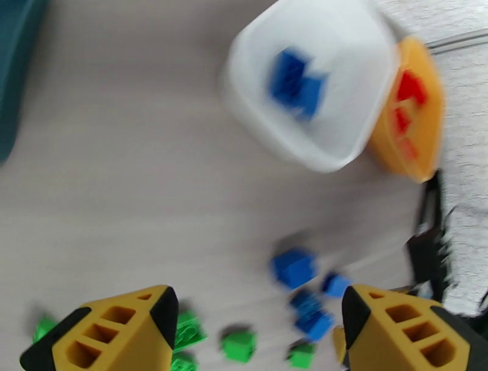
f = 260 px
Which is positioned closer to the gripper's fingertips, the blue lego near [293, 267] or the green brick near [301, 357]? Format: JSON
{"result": "blue lego"}
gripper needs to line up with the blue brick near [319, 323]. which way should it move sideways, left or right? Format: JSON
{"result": "right"}
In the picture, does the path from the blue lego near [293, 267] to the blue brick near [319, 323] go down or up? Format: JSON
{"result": "down"}
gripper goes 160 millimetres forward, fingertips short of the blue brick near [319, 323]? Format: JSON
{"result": false}
